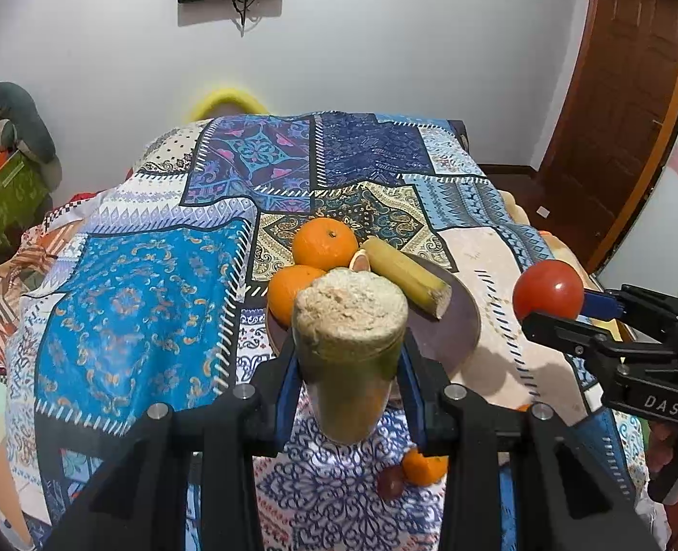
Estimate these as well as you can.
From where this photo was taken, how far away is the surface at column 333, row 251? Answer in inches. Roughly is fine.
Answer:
It's roughly 11 in from the lens.
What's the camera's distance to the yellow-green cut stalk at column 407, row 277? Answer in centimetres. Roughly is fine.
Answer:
The yellow-green cut stalk at column 407, row 277 sits about 27 cm away.
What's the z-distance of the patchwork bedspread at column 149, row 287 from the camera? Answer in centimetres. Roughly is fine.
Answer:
The camera is 25 cm from the patchwork bedspread at column 149, row 287.
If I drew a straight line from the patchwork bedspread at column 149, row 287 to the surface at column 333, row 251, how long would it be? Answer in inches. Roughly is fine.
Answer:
I'd say 7 in.
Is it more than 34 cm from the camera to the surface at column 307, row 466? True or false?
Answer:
false
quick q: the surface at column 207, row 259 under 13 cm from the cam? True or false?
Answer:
false
